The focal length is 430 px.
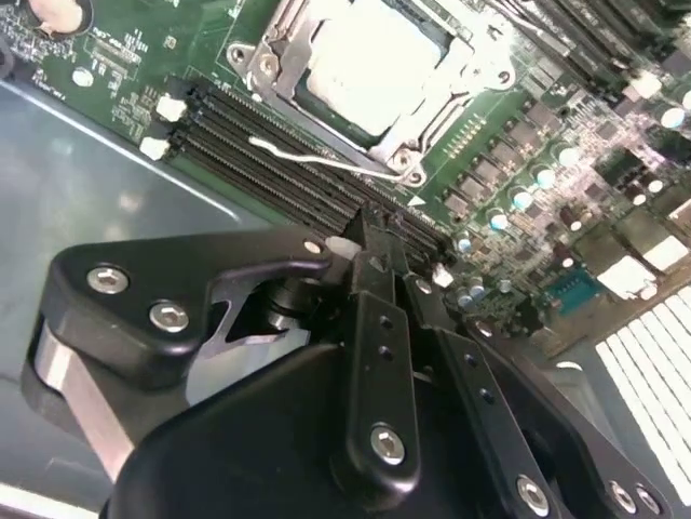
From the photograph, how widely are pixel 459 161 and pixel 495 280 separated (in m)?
0.076

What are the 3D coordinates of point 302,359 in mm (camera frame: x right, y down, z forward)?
(-8, 19, 81)

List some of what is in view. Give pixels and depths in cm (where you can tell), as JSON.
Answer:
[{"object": "silver cpu cover", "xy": [283, 60], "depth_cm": 16.8}, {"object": "thin wire locking lever", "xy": [314, 160]}]

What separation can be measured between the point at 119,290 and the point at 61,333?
1.1 centimetres

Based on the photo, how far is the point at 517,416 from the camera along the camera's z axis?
3.84 inches

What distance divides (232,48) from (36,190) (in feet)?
0.302

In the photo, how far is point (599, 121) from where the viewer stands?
0.183 metres

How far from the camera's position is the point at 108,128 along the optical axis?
0.196m

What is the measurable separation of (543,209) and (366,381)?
0.172 metres

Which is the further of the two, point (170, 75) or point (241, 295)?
point (170, 75)

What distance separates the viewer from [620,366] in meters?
0.196

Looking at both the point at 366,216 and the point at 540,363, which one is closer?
the point at 366,216

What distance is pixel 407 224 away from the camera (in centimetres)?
21.4

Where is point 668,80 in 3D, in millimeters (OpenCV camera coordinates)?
(132, -72, 172)

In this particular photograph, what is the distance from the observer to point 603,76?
168 mm

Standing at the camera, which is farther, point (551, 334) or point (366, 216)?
point (551, 334)

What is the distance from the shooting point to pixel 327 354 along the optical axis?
85 mm

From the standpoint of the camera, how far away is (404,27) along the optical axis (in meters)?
0.159
